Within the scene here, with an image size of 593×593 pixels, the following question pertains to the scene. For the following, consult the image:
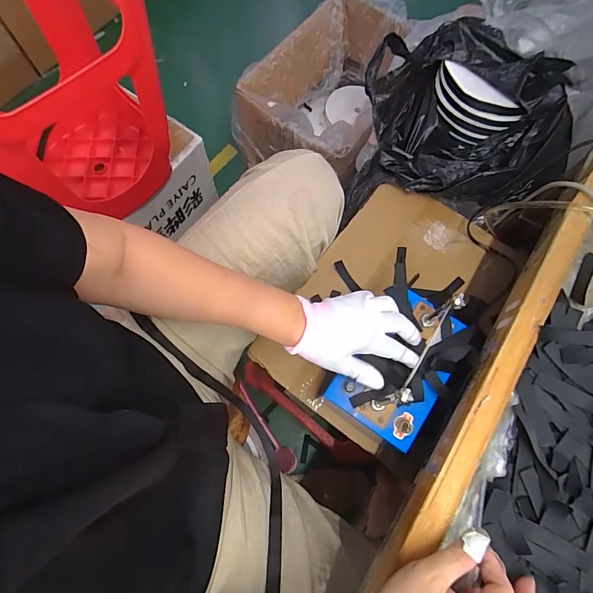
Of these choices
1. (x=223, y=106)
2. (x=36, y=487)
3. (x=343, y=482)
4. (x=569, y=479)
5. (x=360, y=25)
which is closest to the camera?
(x=36, y=487)

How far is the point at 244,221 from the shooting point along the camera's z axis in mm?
456

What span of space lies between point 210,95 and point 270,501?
140.6cm

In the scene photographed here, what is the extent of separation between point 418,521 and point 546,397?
0.183 metres

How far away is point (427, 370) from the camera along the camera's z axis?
0.445m

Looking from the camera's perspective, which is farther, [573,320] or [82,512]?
[573,320]

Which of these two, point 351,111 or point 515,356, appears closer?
point 515,356

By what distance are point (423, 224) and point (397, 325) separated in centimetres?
32.2

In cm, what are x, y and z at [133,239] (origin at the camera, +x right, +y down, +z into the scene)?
(-15.6, -5.5, 35.8)

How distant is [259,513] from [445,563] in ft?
0.733

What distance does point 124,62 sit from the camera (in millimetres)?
519

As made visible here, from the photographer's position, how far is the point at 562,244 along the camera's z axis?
419 millimetres

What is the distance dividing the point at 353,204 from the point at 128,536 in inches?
24.56

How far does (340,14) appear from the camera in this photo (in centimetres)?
106.9

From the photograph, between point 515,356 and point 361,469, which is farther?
point 361,469

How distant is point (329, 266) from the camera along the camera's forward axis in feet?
2.090

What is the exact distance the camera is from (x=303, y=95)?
1099 mm

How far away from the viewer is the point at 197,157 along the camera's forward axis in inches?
36.62

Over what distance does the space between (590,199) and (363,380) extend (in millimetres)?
332

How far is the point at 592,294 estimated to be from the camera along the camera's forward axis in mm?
426

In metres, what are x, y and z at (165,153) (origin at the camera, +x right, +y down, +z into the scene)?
(-0.284, -0.312, 0.814)

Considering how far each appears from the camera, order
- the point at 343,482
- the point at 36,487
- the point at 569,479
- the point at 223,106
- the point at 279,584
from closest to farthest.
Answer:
the point at 36,487 → the point at 569,479 → the point at 279,584 → the point at 343,482 → the point at 223,106

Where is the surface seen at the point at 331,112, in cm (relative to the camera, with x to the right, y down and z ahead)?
(11.4, -60.4, 122.8)
